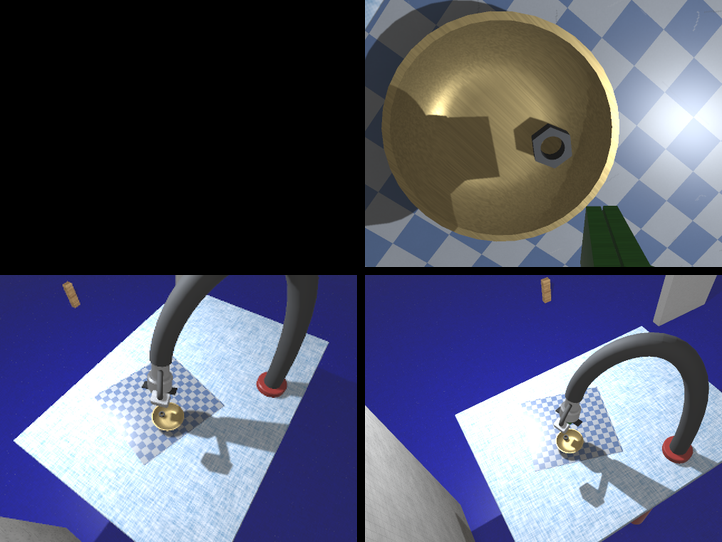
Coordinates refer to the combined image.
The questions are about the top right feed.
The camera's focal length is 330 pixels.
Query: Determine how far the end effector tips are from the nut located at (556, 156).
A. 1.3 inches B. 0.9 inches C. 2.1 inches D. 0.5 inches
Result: C. 2.1 inches
